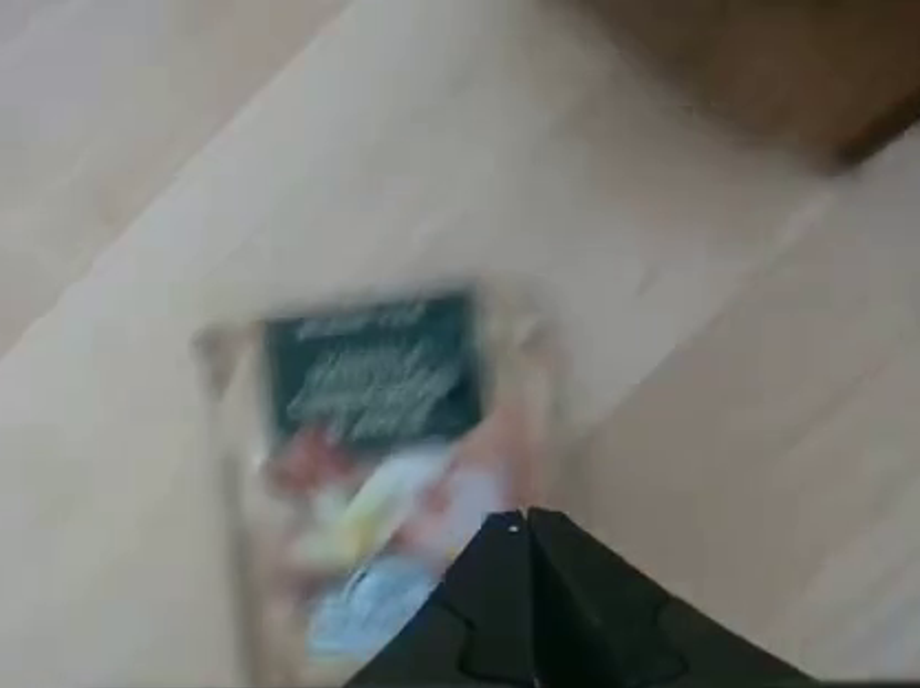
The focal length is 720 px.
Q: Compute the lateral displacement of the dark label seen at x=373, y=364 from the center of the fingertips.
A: Left 2.5 cm.
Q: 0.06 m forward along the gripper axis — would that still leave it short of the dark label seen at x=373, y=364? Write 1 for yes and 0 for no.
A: 0
